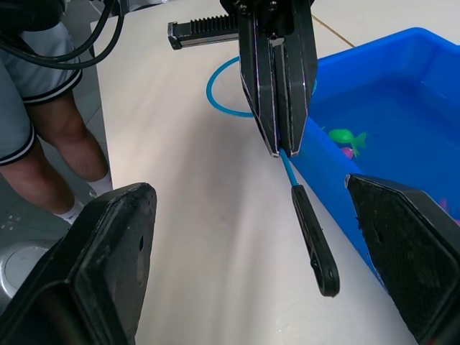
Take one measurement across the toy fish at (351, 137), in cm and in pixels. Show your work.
Physical span ≈ 3.3 cm
Opposite edges: (338, 128), (365, 147)
Span in the image = √((365 − 338)² + (147 − 128)²) = 33 px
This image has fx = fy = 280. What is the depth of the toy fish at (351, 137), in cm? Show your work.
Distance = focal length × physical span ÷ span in the image = 280 × 3.3 ÷ 33 = 28.0 cm
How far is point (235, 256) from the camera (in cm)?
25.7
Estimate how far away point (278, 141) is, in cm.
12.6
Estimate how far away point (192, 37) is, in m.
0.17
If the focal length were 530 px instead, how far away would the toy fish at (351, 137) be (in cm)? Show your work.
Distance = focal length × physical span ÷ span in the image = 530 × 3.3 ÷ 33 = 53.0 cm
